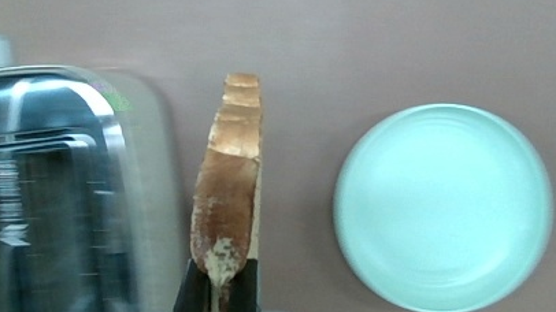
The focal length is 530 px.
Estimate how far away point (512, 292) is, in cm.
51.6
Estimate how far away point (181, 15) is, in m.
0.521
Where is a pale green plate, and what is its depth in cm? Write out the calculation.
Pixel: (441, 207)
Edges: (333, 209), (552, 209)
Size in pixels = 552 - 333 = 219 px
True size ≈ 20.7 cm
Distance from the camera = focal length × true size / size in pixels = 530 × 20.7 / 219 = 50.1 cm
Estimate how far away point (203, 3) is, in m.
0.520
